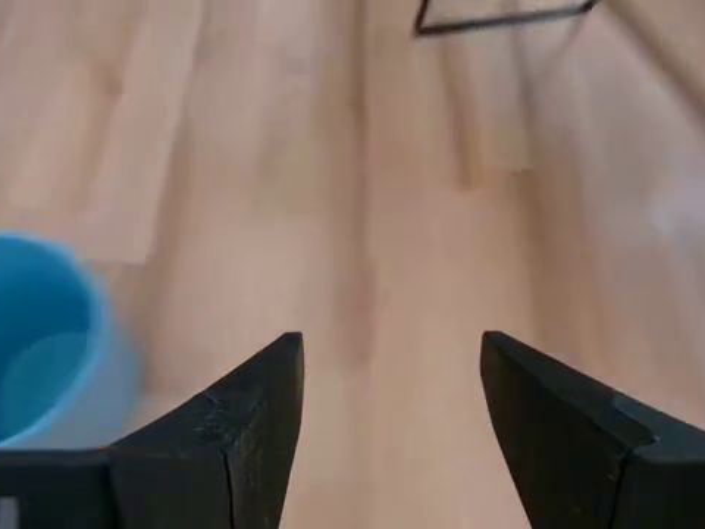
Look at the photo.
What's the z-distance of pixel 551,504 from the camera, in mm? 76 mm.
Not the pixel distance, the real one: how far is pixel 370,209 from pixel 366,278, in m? About 0.054 m apart.
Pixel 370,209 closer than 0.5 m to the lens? yes
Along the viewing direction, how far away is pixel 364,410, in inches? It's about 10.8 in away.
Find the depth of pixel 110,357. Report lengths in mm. 192 mm from the camera.
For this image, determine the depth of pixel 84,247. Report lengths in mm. Close to 290 mm.
